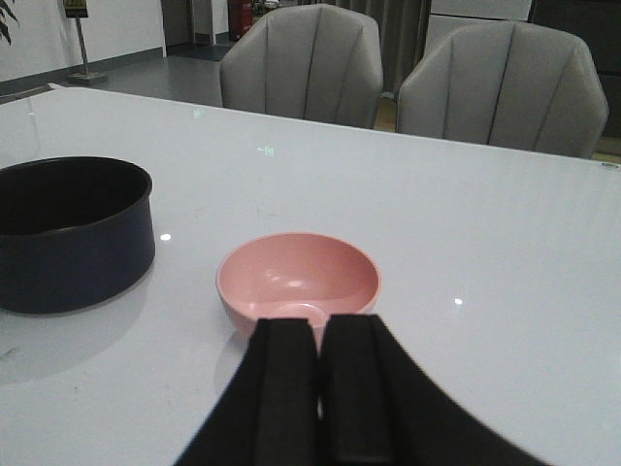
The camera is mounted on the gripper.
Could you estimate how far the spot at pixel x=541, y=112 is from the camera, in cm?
118.7 cm.
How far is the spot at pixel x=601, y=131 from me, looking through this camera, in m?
1.075 m.
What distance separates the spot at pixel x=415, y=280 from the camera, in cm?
49.5 cm.
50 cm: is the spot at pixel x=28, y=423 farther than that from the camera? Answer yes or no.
No.
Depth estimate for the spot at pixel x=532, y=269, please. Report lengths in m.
0.522 m.
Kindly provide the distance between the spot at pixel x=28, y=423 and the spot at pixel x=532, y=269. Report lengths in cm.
48.3 cm.
